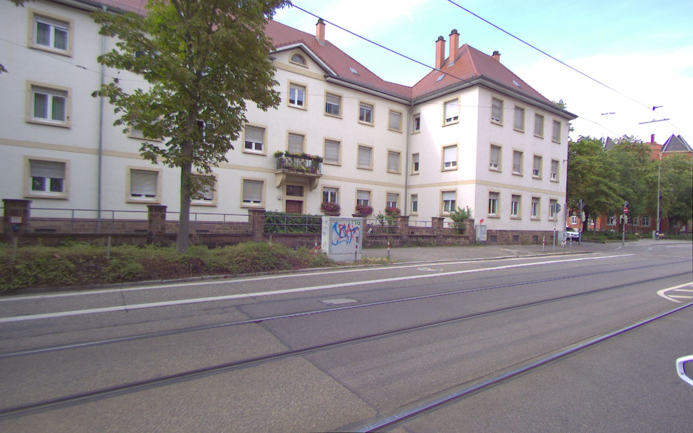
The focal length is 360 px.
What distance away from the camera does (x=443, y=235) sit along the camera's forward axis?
69.4 feet

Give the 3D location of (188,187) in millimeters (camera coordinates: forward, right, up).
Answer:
(9204, -4169, 779)

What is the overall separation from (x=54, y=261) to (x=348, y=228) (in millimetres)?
7975

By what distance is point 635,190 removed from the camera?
50225 millimetres

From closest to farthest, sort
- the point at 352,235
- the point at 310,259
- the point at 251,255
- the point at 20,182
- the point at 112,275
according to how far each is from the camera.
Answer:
the point at 112,275 → the point at 251,255 → the point at 310,259 → the point at 352,235 → the point at 20,182

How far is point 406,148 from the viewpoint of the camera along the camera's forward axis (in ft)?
89.8

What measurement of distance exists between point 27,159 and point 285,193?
11772mm

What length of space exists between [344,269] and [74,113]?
14.4 metres

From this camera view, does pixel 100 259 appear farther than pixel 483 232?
No

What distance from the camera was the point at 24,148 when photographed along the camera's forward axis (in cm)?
1480

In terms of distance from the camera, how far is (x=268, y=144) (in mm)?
20951

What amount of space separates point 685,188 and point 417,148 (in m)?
58.9

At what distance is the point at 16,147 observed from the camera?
14.7 metres

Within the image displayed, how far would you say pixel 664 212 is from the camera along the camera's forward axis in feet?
196

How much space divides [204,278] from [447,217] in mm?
18846

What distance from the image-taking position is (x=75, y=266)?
296 inches

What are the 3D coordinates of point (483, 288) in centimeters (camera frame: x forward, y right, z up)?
(808, 305, -152)

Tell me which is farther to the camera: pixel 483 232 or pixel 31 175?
pixel 483 232

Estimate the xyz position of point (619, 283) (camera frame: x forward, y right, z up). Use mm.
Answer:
(9510, 7239, -1653)

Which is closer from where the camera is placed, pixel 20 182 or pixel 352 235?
pixel 352 235

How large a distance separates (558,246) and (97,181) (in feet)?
88.0

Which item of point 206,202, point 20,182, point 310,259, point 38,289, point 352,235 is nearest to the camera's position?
point 38,289

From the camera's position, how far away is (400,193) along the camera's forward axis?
27.2m
